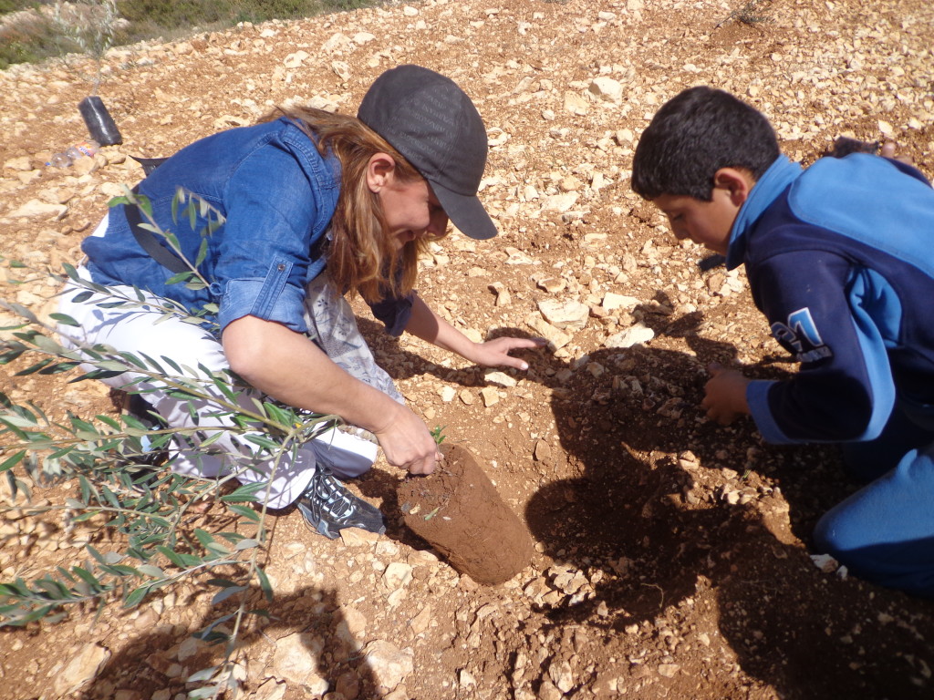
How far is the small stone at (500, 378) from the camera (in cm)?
266.4
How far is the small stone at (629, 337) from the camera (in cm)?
269.3
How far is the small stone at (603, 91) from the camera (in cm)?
416.8
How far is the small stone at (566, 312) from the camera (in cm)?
284.6
